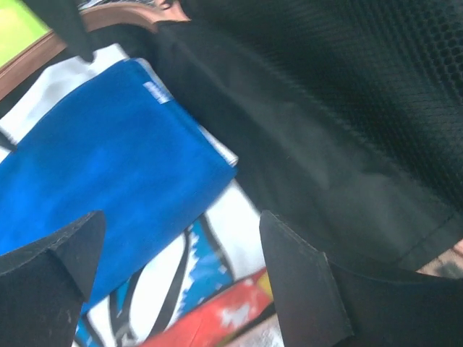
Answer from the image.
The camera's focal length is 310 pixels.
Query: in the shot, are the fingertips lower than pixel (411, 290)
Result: No.
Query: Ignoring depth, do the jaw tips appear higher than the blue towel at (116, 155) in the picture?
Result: No.
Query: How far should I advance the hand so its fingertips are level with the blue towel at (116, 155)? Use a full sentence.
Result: The fingertips would draw even with the blue towel at (116, 155) after a forward move of 3 inches.
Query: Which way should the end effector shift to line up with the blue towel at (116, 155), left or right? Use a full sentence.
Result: To bring the tool in line with the blue towel at (116, 155), nudge it left.
